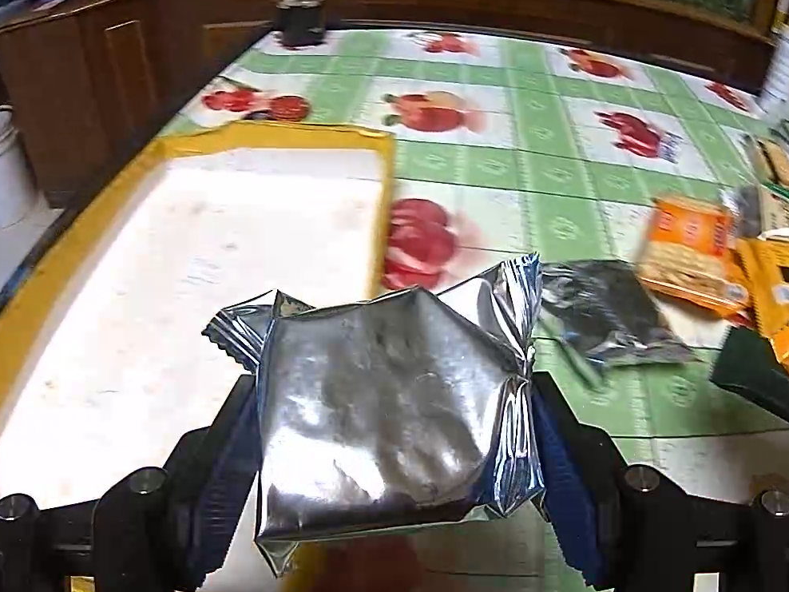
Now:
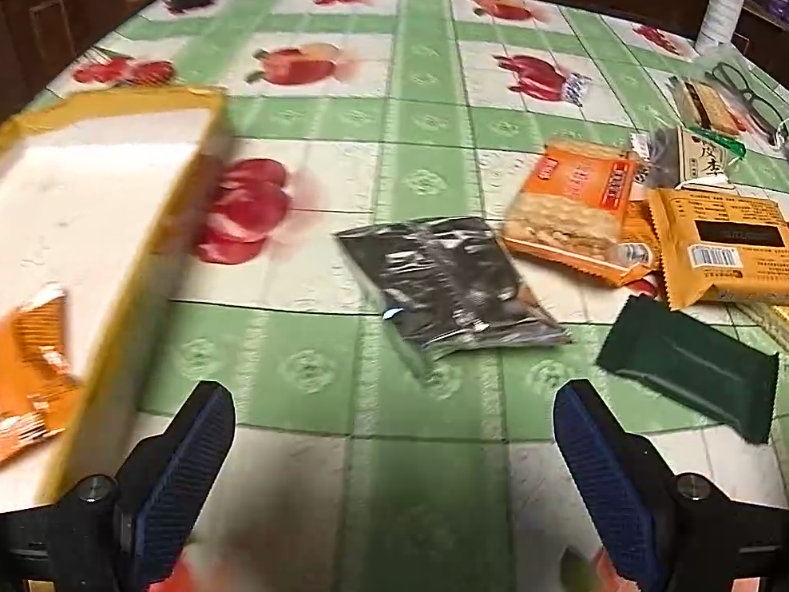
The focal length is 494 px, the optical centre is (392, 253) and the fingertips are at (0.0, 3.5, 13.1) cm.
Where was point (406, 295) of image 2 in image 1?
[579, 322]
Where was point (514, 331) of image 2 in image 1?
[658, 351]
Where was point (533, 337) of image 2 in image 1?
[673, 356]
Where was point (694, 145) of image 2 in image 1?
[773, 201]
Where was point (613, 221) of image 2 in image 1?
[721, 266]
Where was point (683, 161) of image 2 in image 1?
[764, 215]
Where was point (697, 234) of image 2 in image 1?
[780, 277]
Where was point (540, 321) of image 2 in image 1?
[676, 343]
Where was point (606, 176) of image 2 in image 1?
[710, 228]
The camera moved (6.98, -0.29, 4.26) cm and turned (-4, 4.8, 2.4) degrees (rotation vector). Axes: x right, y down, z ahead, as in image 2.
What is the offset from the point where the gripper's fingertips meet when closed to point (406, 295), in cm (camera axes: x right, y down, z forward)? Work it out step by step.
Same point in image 1: (579, 322)
Lens distortion: too large to triangulate
Depth by eye ≈ 20.3 cm
Right of the camera = (x - centre x) · depth / focal length = (406 - 392) · 20.3 / 494 = 0.6 cm
Down from the camera = (y - centre y) · depth / focal length = (295 - 253) · 20.3 / 494 = 1.7 cm
From the fingertips = (right, down, depth) - fingertips = (0.6, 1.7, 20.3) - (0.0, 3.5, 13.1) = (0.6, -1.8, 7.2) cm
Between the fingers? no
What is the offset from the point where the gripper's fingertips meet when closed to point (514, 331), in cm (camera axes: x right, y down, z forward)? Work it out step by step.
Same point in image 1: (658, 351)
Lens distortion: too large to triangulate
Depth by eye ≈ 18.8 cm
Right of the camera ≈ 4.8 cm
Down from the camera ≈ 3.1 cm
From the fingertips = (right, down, depth) - fingertips = (4.8, 3.1, 18.8) - (0.0, 3.5, 13.1) = (4.8, -0.4, 5.7) cm
Between the fingers? no
